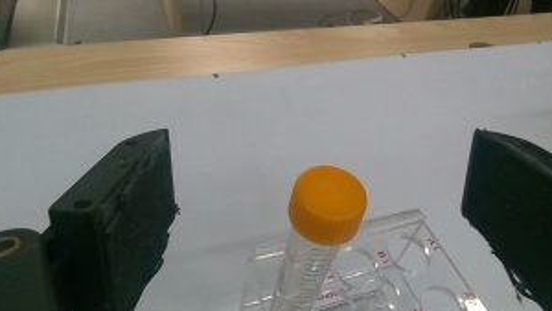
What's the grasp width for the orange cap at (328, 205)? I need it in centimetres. Looks like 1.9 centimetres.
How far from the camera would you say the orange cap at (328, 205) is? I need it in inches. That's 4.2 inches.
